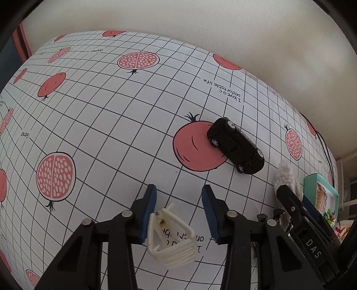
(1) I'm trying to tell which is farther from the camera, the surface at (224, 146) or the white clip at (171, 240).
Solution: The surface at (224, 146)
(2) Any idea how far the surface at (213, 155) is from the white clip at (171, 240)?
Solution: 10.0 cm
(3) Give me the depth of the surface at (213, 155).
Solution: 15.0 cm
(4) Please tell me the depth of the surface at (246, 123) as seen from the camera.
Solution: 17.6 cm
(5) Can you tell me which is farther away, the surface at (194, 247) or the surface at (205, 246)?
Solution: The surface at (205, 246)
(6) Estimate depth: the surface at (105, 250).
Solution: 9.5 cm
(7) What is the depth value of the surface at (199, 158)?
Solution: 14.6 cm
